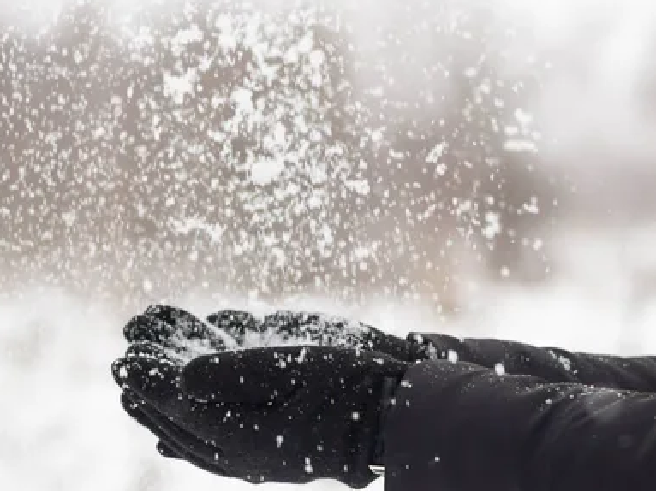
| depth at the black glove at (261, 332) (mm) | 911 |
